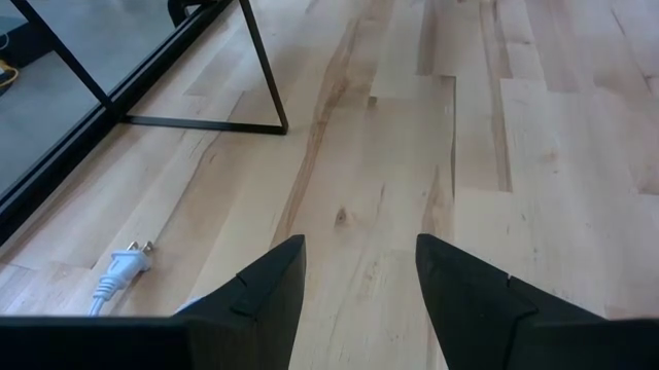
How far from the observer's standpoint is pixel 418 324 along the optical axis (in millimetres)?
204

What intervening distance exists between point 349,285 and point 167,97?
317 mm

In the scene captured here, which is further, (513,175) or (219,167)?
(219,167)

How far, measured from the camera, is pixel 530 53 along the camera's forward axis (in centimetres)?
36.9

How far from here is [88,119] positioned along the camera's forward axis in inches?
13.61

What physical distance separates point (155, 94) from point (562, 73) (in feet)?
1.49

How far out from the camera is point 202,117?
0.36 meters

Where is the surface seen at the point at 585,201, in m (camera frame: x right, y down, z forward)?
(0.188, 0.010, 0.245)

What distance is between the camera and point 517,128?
299mm

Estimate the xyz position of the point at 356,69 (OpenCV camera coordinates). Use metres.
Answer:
(0.028, -0.138, 0.386)

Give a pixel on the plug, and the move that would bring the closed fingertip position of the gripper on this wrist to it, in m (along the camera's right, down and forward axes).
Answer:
[122,263], offset (-0.158, 0.034, 0.122)

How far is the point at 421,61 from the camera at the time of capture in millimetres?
382

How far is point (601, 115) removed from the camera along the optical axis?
0.980 ft

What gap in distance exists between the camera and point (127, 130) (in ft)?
1.18

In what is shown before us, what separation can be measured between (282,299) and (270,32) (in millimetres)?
469

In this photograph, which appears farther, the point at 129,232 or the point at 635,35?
the point at 635,35

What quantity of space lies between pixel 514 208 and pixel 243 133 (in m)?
0.25

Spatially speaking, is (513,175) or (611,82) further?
(611,82)
